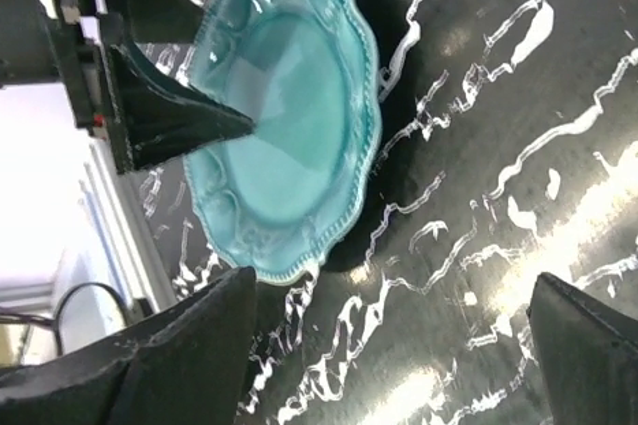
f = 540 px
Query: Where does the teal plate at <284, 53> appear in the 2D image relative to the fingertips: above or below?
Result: Above.
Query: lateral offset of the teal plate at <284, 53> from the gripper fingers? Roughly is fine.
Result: 7 cm to the left.
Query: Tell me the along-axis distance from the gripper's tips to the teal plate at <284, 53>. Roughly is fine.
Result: 21 cm.
